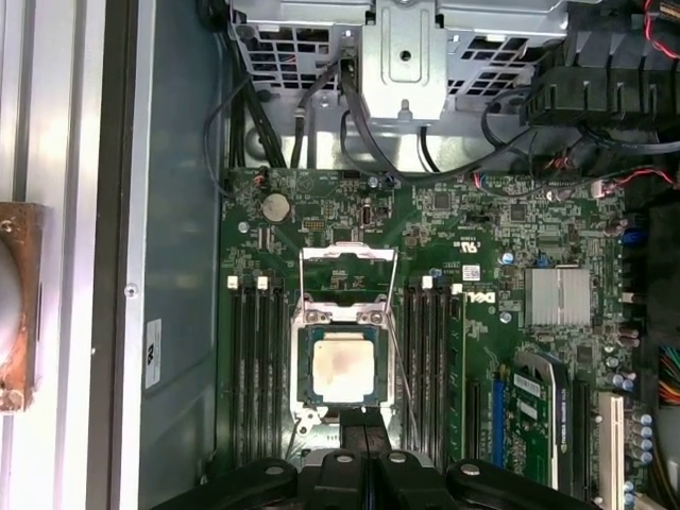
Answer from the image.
If you measured from the camera, would the cpu at pixel x=342, y=366 or point x=372, y=495 be closer?
Options: the cpu at pixel x=342, y=366 | point x=372, y=495
point x=372, y=495
What distance separates point x=471, y=485 from the cpu at pixel x=342, y=366?
Options: 3.1 inches | 5.0 inches | 8.0 inches
8.0 inches
Which is closer to where the photo was taken from, point x=273, y=472 or point x=615, y=232?
Options: point x=273, y=472 | point x=615, y=232
point x=273, y=472
Quick one: depth of point x=471, y=485?
Options: 13.9 inches | 26.2 inches | 7.4 inches | 3.9 inches
3.9 inches
Quick one: depth of point x=200, y=235?
Options: 6.3 inches | 10.4 inches | 2.3 inches | 3.8 inches
10.4 inches
